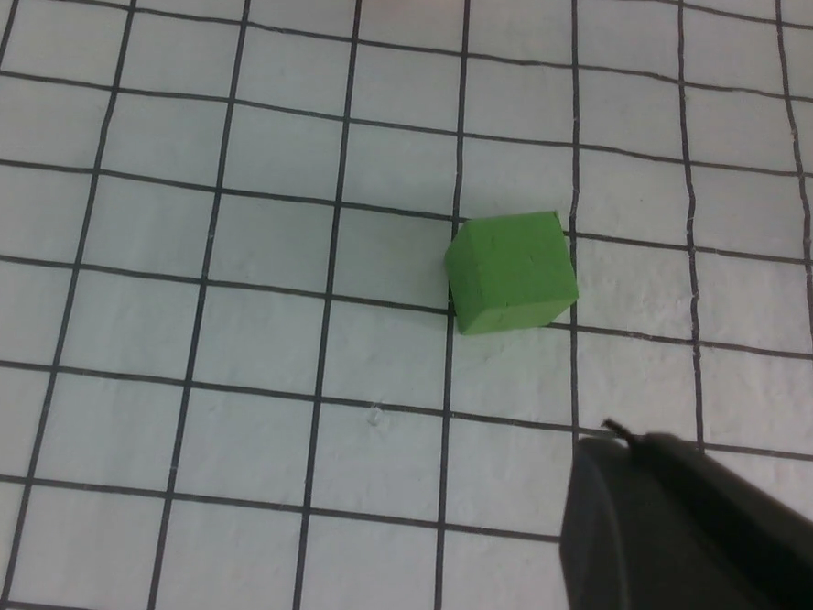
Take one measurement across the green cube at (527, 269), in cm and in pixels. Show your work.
Actual span ≈ 4.5 cm
Opposite edges: (449, 279), (571, 265)
Apparent span = √((571 − 449)² + (279 − 265)²) = 123 px
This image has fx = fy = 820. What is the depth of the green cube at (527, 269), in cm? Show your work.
Depth = focal length × actual span / apparent span = 820 × 4.5 / 123 = 30.0 cm
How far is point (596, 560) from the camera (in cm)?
9.8
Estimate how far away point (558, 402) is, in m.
0.310
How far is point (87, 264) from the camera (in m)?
0.313
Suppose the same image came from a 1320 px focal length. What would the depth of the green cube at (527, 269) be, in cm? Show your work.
Depth = focal length × actual span / apparent span = 1320 × 4.5 / 123 = 48.3 cm
